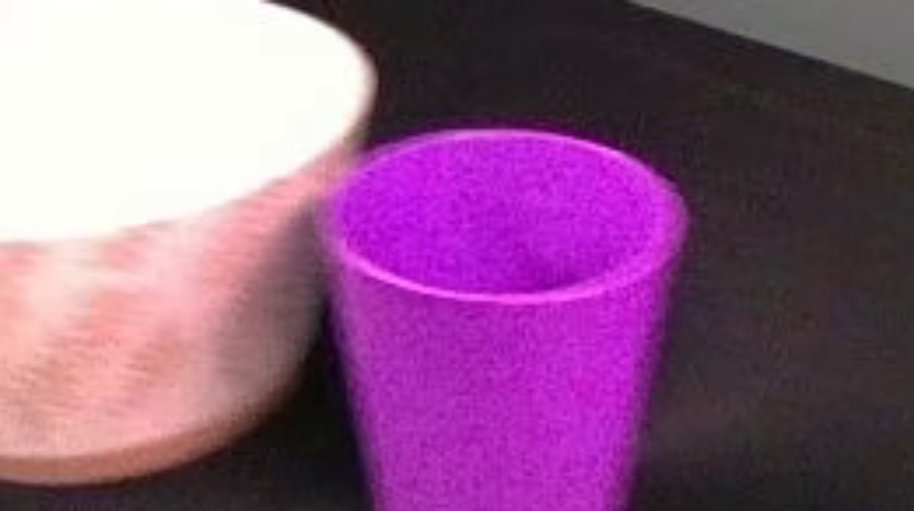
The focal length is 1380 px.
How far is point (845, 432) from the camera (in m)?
0.336
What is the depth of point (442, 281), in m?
0.289
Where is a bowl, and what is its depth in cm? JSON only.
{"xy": [40, 201], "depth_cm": 36.3}
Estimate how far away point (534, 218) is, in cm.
28.6
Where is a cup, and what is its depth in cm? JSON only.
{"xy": [506, 260], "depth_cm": 29.1}
